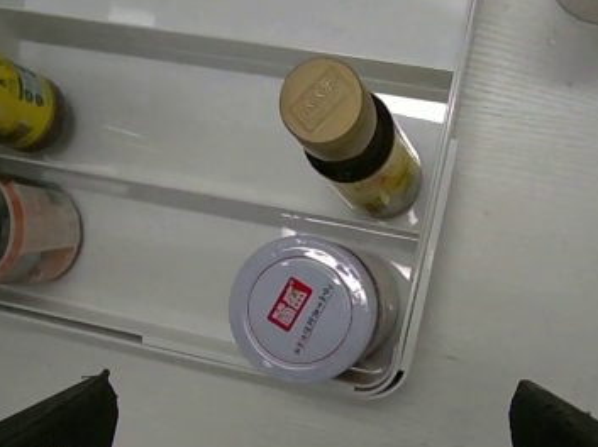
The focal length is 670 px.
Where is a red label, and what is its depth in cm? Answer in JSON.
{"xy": [295, 293], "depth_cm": 27.1}
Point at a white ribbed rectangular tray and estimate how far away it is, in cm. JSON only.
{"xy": [166, 14], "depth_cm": 37.4}
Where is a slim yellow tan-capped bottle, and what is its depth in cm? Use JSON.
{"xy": [344, 127], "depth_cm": 20.8}
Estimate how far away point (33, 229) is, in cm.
34.4
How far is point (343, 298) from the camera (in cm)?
26.7
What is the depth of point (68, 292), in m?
0.40
